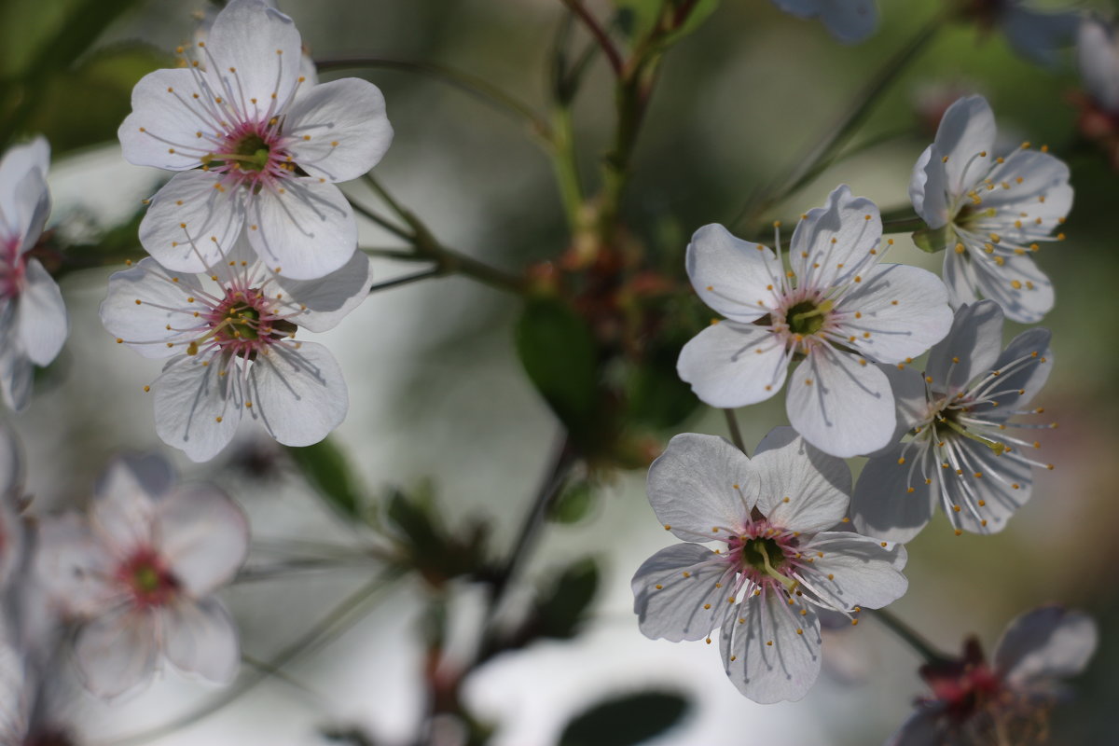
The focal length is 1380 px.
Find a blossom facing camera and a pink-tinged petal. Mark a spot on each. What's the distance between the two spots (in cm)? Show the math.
Blossom facing camera: at (812, 323), depth ≈ 14.2 cm
Pink-tinged petal: at (771, 649), depth ≈ 14.1 cm
Gap across the image ≈ 3.4 cm
Depth gap = 14.2 - 14.1 = 0.1 cm
Distance = √(gap across the image² + depth gap²) = √(3.4² + 0.1²) = 3.4 cm
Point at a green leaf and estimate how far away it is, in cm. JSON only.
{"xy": [559, 360], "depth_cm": 15.7}
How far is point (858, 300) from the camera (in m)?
0.139
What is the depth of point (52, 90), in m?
0.169
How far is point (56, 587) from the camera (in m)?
0.157
